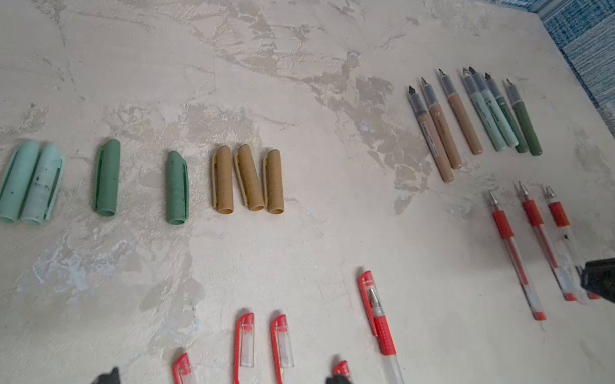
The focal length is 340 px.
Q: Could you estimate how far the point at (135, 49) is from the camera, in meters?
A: 0.296m.
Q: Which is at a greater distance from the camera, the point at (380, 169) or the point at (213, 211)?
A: The point at (380, 169).
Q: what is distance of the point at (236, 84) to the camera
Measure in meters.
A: 0.343m.
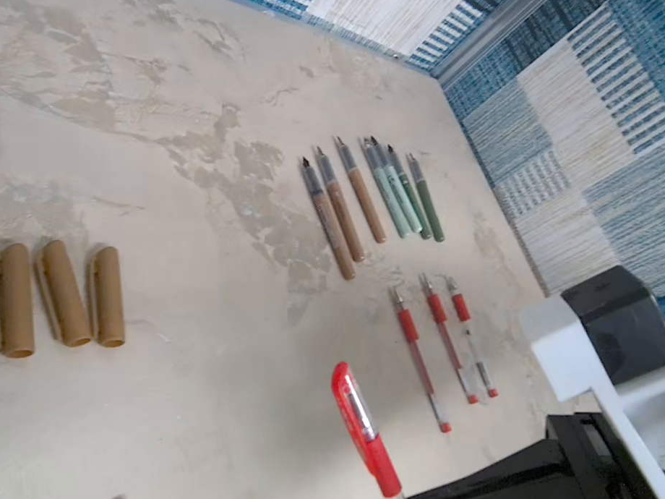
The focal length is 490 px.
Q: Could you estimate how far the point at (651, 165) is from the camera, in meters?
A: 0.743m.
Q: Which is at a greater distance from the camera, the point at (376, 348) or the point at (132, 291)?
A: The point at (376, 348).
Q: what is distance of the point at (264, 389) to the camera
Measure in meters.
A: 0.336m.
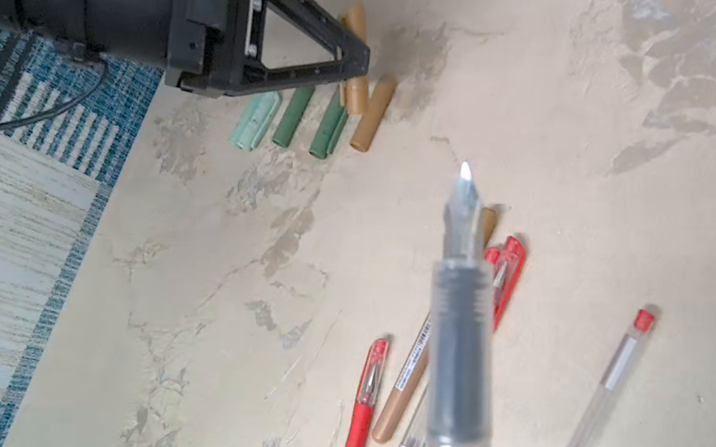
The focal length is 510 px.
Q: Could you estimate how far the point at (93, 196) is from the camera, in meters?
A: 0.702m.
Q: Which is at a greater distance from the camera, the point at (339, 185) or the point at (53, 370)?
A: The point at (53, 370).
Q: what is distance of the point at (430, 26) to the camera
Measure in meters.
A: 0.402m.
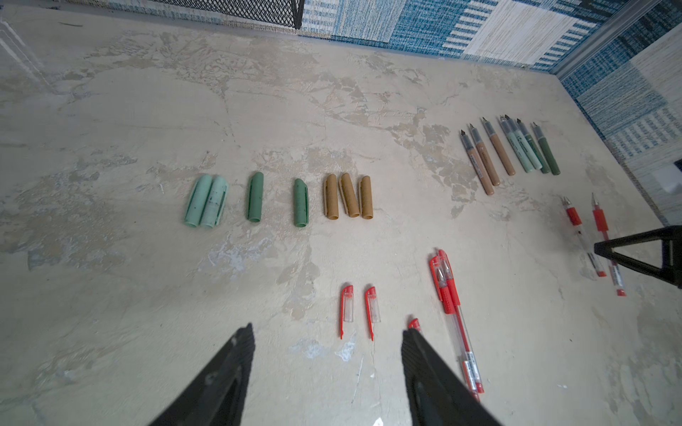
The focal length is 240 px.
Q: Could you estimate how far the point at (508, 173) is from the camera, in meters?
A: 0.435m.
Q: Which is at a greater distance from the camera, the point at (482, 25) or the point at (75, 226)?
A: The point at (482, 25).
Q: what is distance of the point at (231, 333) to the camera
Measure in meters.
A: 0.230m.
